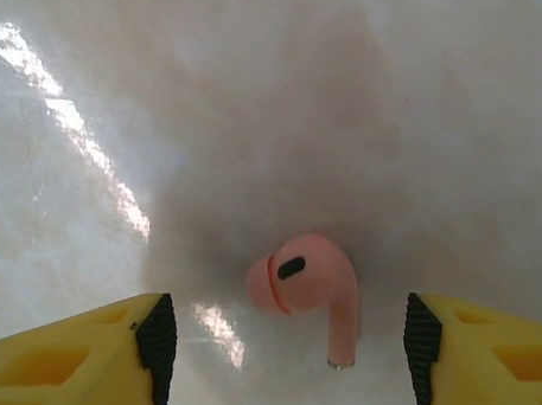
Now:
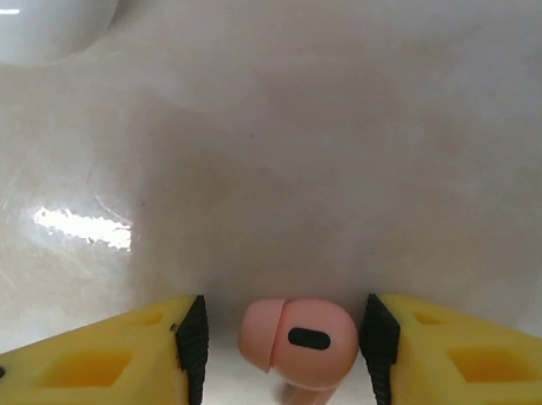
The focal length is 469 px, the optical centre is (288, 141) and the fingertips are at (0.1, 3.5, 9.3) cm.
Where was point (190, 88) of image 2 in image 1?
[393, 28]
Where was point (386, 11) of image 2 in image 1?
out of view
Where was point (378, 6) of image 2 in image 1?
out of view
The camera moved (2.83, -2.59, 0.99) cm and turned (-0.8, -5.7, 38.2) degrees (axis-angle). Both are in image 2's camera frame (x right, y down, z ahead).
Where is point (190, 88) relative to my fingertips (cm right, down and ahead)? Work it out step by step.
Match in image 1: (393, 28)
Lens distortion: small
With the camera's turn undone = (393, 28) rotated by (0.8, 5.7, -38.2) degrees = (342, -38)
Parallax in x = 342 - 190 = 152 px
Pixels from centre = 342 - 288 = 54 px
Depth = (focal length · move right - pixels from centre · move ahead) / parallax = (469 · 2.83 - 54 · 0.99) / 152 = (1327.27 - 53.46) / 152 = 1273.81 / 152 = 8.4 cm
Right of the camera = (x - centre x) · depth / focal length = (190 - 288) · 8.4 / 469 = -1.8 cm
Down from the camera = (y - centre y) · depth / focal length = (88 - 141) · 8.4 / 469 = -0.9 cm
From the fingertips = (right, down, depth) - fingertips = (-1.8, -0.9, 8.4) - (0.1, 3.5, 9.3) = (-1.9, -4.4, -0.9) cm
Is that point where the fingertips would close? no
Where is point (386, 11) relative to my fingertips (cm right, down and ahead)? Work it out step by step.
Match in image 1: out of view, so can't triangulate
Depth by eye ≈ 7.8 cm
Right of the camera = (x - centre x) · depth / focal length = (386 - 288) · 7.8 / 469 = 1.6 cm
Down from the camera = (y - centre y) · depth / focal length = (11 - 141) · 7.8 / 469 = -2.2 cm
From the fingertips = (right, down, depth) - fingertips = (1.6, -2.2, 7.8) - (0.1, 3.5, 9.3) = (1.5, -5.7, -1.5) cm
Is that point where the fingertips would close? no
